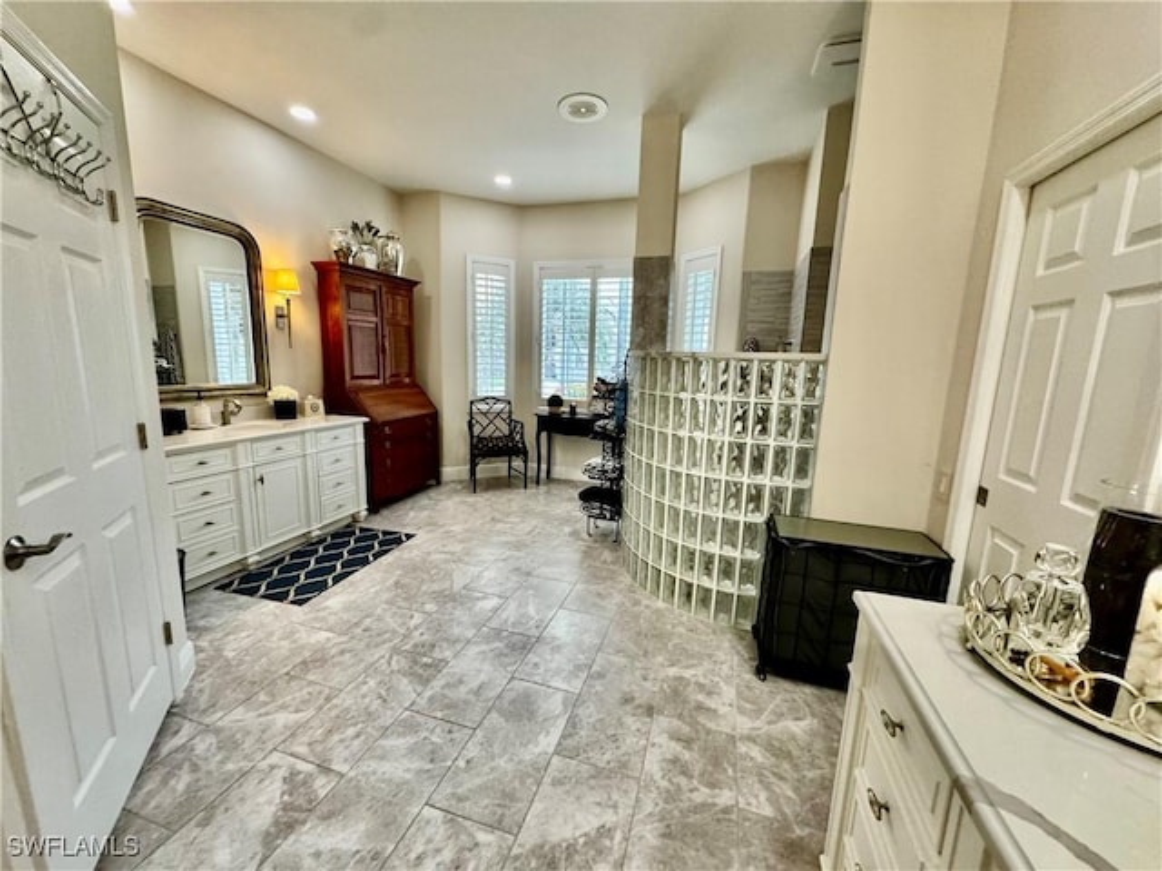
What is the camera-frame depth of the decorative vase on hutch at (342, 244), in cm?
375.4
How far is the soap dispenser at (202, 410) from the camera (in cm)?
295.3
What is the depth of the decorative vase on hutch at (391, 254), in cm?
416.4
